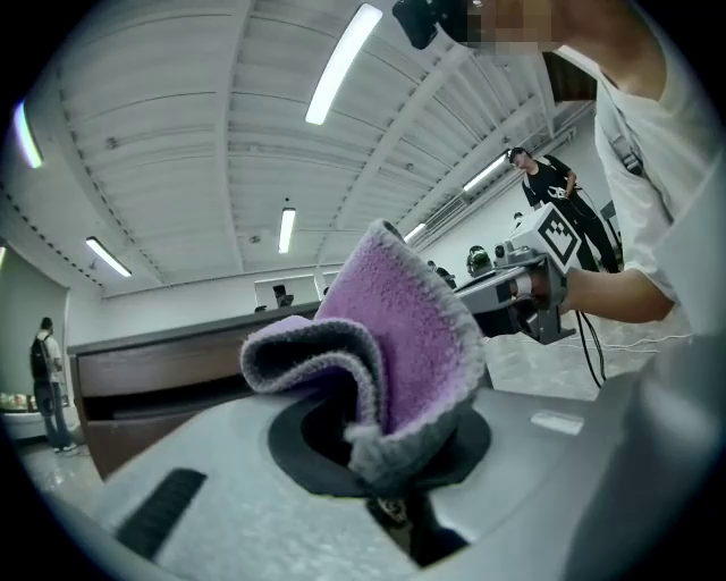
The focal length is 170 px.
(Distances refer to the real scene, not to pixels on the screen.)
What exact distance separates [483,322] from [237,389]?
1.014 feet

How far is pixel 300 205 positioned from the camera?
104.67 inches

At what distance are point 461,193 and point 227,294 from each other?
582.6 cm

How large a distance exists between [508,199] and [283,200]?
488.5 centimetres

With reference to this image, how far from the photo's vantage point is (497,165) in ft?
7.704

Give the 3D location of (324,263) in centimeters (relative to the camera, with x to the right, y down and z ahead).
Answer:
(-126.4, -65.5, 482.8)

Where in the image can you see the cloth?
(404, 329)

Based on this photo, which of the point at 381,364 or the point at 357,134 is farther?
the point at 357,134

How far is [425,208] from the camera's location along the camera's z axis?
3804 mm

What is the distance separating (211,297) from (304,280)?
232.5 cm

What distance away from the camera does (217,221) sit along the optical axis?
7.028 ft

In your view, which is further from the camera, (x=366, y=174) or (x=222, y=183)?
(x=366, y=174)

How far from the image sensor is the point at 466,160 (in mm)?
2568

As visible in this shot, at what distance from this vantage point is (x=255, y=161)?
1619mm

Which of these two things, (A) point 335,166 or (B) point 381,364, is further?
(A) point 335,166

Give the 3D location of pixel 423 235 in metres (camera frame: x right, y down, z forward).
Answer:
(1.648, -1.538, 4.917)

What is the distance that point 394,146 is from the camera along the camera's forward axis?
2.116m

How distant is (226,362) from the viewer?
0.483ft
